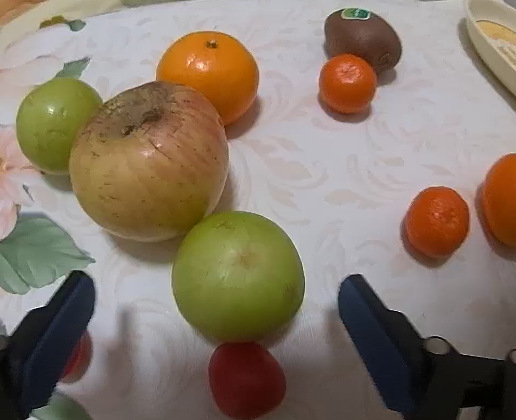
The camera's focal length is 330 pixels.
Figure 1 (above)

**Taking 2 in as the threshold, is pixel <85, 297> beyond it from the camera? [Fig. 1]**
yes

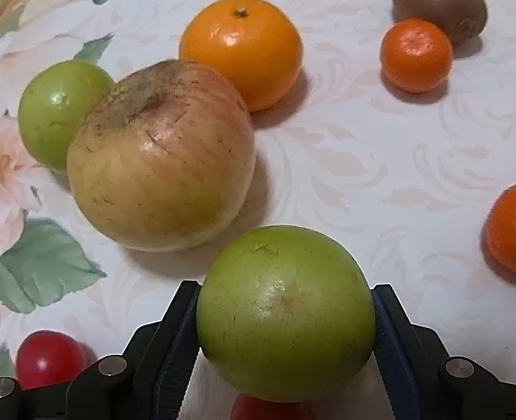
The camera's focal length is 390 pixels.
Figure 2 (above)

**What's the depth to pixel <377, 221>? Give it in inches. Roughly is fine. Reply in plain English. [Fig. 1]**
I'd estimate 7 in.

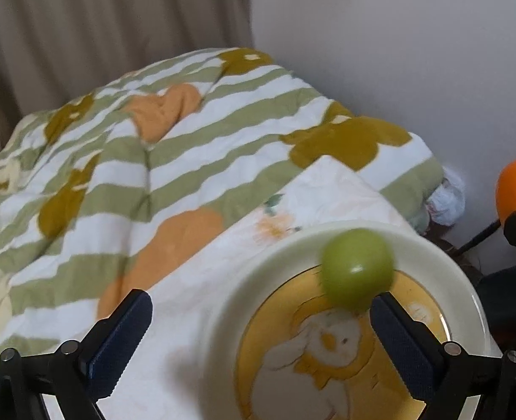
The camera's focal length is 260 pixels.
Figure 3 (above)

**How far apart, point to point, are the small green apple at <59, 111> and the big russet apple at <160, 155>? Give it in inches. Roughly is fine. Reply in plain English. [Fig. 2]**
approx 3 in

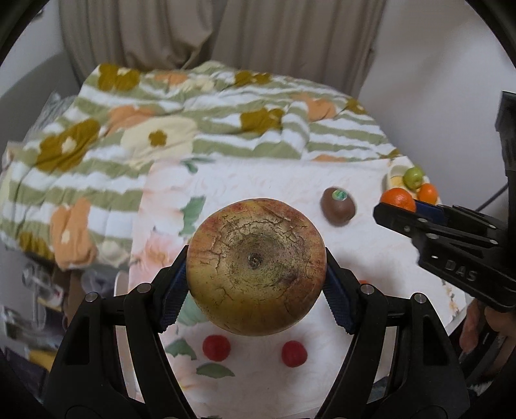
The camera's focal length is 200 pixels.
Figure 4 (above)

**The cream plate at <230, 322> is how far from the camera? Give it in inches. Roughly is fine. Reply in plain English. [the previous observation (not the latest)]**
6 in from the camera.

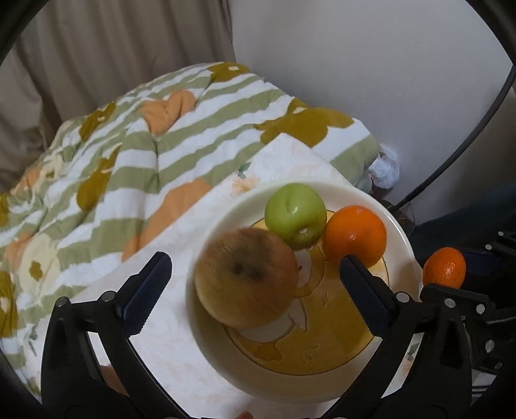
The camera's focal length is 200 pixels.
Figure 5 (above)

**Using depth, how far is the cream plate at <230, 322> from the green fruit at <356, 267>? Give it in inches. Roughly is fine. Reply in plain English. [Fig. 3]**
About 3 in.

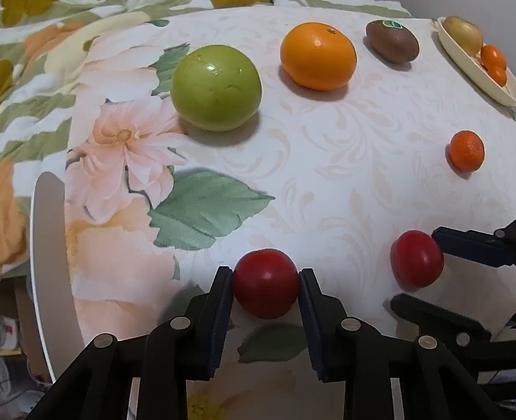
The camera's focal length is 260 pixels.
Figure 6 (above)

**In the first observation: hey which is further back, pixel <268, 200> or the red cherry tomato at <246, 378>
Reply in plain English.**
The more distant is pixel <268, 200>.

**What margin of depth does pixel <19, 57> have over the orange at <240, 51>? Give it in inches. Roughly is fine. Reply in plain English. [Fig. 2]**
4 in behind.

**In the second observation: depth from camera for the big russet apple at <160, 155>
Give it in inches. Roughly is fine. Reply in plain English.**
The camera is 4 in from the big russet apple at <160, 155>.

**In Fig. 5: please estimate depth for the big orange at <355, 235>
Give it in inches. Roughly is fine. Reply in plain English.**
Approximately 5 in.

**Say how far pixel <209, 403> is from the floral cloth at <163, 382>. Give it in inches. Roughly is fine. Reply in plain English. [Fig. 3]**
Just about 2 in.

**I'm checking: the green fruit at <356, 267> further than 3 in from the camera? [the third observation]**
yes

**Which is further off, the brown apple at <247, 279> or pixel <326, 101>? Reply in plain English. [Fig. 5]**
That's pixel <326, 101>.

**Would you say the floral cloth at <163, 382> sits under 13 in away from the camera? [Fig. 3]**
yes

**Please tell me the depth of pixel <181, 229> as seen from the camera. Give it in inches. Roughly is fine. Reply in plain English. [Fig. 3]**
Estimated at 15 in.

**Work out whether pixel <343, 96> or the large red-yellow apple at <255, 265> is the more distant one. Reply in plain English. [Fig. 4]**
Pixel <343, 96>, I'd say.

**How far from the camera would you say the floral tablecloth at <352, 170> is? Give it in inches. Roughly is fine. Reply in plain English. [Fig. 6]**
6 in from the camera.

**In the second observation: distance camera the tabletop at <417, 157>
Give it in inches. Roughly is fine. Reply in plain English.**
It's 7 in away.

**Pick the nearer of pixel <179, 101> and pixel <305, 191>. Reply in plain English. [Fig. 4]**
Pixel <305, 191> is closer.

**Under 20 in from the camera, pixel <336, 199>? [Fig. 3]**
yes

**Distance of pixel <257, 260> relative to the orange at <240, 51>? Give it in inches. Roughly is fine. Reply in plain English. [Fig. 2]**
They're about 4 in apart.

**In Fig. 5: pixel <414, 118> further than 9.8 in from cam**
yes

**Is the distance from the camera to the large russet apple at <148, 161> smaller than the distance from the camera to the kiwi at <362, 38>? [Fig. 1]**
yes

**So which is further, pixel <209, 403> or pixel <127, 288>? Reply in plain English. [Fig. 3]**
I think pixel <127, 288>.

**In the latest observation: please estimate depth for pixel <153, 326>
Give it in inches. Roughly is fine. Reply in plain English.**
Around 5 in.

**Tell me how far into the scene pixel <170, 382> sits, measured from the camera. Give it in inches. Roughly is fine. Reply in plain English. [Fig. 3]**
I'd estimate 6 in.

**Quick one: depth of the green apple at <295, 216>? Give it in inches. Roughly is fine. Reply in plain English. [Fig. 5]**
6 in from the camera.

